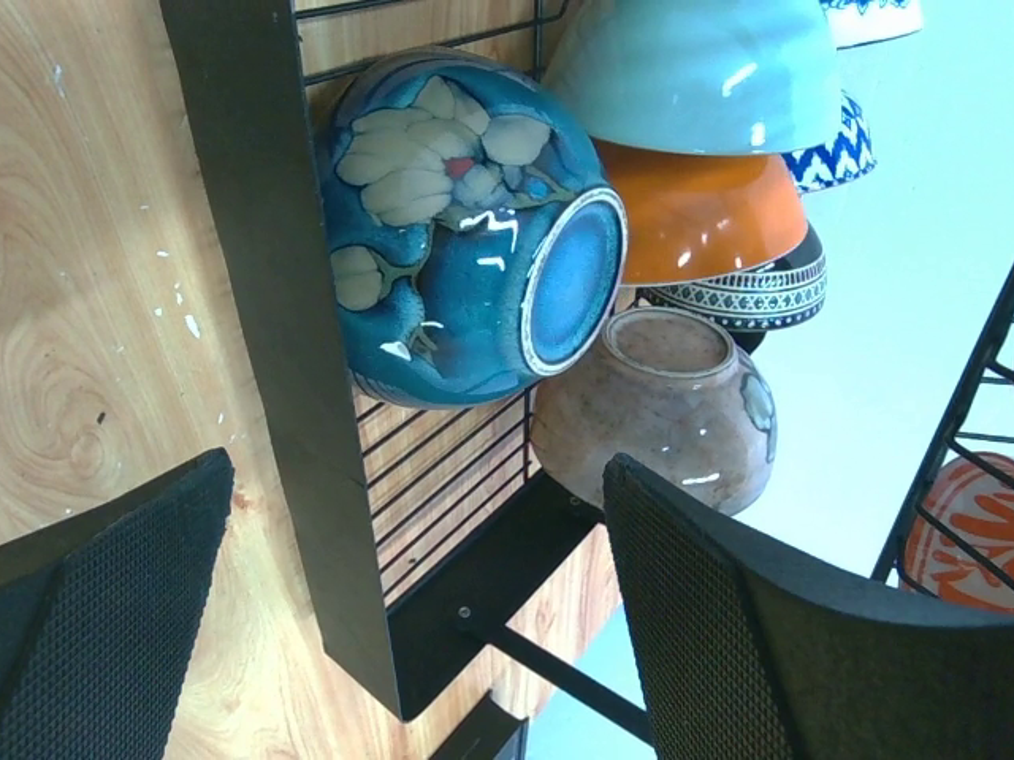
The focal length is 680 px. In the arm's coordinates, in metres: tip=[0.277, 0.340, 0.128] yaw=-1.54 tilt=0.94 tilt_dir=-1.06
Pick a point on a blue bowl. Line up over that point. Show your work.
Blue bowl: at (474, 212)
Going straight down, the gripper lands at: (155, 336)
Error right in the image ≈ 0.052 m
Error up in the image ≈ 0.040 m
Image right, in the arm's axes = (cos(yaw), sin(yaw)) = (cos(-1.54), sin(-1.54)) = (0.031, -1.000)
Image up, in the arm's axes = (-sin(yaw), cos(yaw)) = (1.000, 0.031)
Move = error right × image right + error up × image up = 0.052 × (0.031, -1.000) + 0.040 × (1.000, 0.031) = (0.042, -0.051) m
Target = tip + move = (0.277, 0.340) + (0.042, -0.051) = (0.319, 0.289) m
Length of the move = √(0.042² + (-0.051)²) = 0.066 m
Already lined up (within 0.02 m)? 0.066 ≥ 0.02, so no
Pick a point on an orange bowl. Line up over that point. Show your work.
Orange bowl: at (716, 217)
Going straight down, the gripper lands at: (155, 336)
Error right in the image ≈ 0.179 m
Error up in the image ≈ 0.018 m
Image right, in the arm's axes = (cos(yaw), sin(yaw)) = (cos(-1.54), sin(-1.54)) = (0.031, -1.000)
Image up, in the arm's axes = (-sin(yaw), cos(yaw)) = (1.000, 0.031)
Move = error right × image right + error up × image up = 0.179 × (0.031, -1.000) + 0.018 × (1.000, 0.031) = (0.024, -0.178) m
Target = tip + move = (0.277, 0.340) + (0.024, -0.178) = (0.301, 0.162) m
Length of the move = √(0.024² + (-0.178)²) = 0.180 m
Already lined up (within 0.02 m)? 0.180 ≥ 0.02, so no
